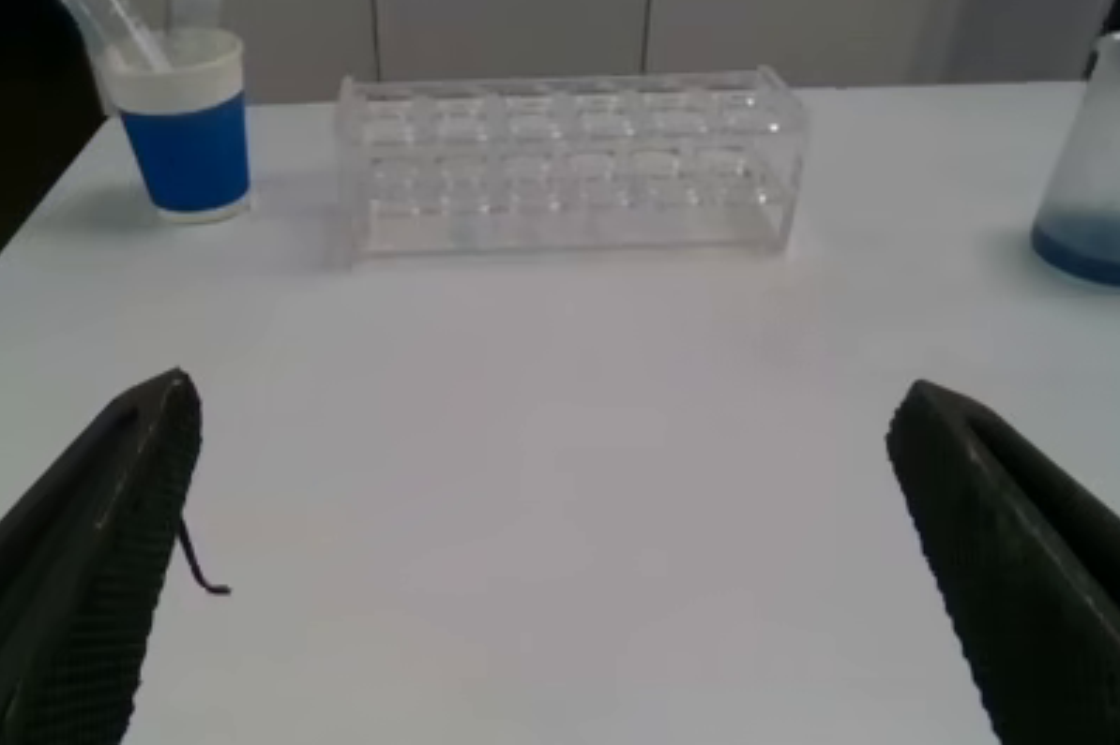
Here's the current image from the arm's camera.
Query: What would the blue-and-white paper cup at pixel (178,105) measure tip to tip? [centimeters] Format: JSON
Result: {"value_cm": 10.3}
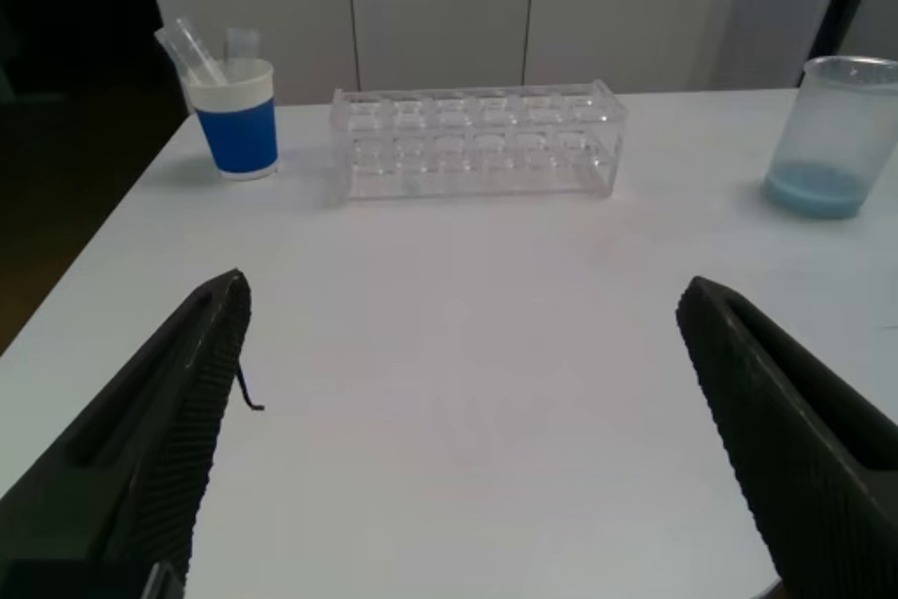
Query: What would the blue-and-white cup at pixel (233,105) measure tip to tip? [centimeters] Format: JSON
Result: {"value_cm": 10.4}
